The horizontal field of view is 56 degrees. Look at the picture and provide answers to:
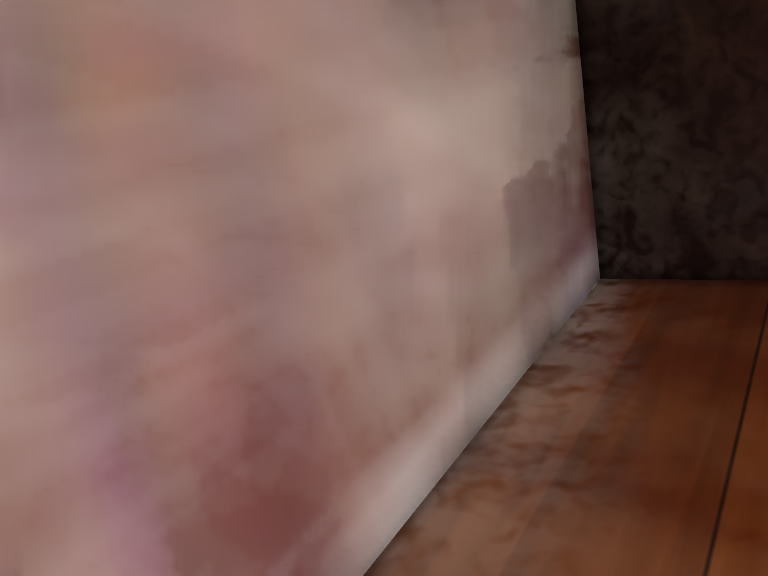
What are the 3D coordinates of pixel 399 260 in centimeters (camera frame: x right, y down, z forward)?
(1.2, -2.2, 57.8)

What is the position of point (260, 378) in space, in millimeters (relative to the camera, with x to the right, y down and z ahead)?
(-76, 55, 441)

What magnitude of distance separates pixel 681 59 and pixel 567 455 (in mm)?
550

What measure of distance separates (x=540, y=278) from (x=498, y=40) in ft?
0.904

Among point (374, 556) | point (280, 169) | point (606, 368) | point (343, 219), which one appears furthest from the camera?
point (606, 368)

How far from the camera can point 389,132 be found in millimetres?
562

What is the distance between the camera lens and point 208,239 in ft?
1.322

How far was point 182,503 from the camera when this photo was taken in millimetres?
390

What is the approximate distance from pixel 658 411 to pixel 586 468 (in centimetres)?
11.6

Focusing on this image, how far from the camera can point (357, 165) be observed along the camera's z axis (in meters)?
0.525

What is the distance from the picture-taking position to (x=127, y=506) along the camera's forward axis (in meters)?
0.360

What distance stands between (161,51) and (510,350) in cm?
51.1

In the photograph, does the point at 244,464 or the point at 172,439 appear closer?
the point at 172,439

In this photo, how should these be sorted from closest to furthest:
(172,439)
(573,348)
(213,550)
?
1. (172,439)
2. (213,550)
3. (573,348)

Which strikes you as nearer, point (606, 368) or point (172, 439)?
point (172, 439)

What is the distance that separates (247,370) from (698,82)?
73.8 cm

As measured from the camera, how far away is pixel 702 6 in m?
0.872

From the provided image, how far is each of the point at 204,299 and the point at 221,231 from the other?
1.60 inches

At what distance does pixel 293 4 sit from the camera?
462 mm

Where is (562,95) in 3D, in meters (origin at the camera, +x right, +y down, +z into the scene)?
(0.225, -0.242, 0.906)

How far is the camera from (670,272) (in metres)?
1.004

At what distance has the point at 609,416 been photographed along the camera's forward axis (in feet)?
2.271

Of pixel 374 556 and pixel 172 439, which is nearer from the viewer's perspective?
pixel 172 439
